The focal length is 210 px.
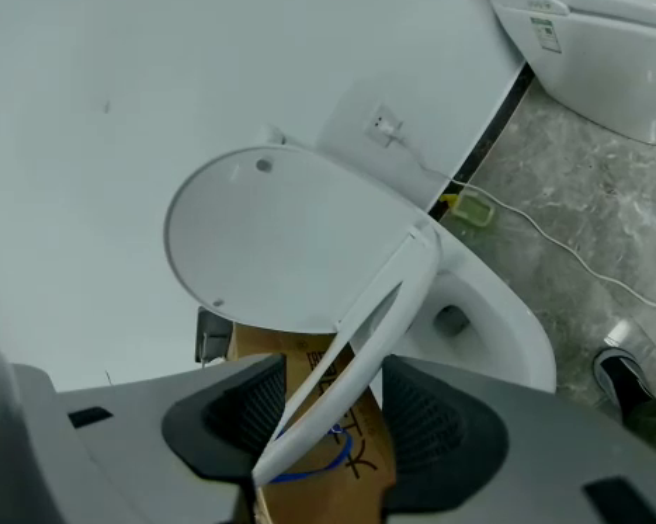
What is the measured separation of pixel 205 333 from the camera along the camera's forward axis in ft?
2.010

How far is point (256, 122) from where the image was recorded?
1.296 ft

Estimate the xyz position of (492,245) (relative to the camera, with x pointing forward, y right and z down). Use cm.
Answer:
(61.3, 55.8, -5.2)

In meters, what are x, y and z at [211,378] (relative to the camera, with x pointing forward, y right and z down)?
(0.064, -0.040, 0.041)

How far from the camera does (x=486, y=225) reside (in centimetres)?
63.4

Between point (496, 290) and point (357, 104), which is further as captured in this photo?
point (357, 104)

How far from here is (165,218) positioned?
0.875 ft

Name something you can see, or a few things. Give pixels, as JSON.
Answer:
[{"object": "toilet seat", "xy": [350, 357]}]

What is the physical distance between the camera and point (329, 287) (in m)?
0.436

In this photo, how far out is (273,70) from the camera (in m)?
0.333

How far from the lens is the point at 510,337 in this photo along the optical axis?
286 millimetres

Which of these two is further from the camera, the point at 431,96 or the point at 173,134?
the point at 431,96

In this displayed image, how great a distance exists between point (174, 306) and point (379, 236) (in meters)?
0.727

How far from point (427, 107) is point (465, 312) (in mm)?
565

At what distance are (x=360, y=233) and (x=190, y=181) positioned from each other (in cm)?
27.6

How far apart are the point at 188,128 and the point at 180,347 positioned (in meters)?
0.895

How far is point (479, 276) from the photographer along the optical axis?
0.305 m

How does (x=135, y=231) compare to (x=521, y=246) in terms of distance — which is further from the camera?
(x=521, y=246)
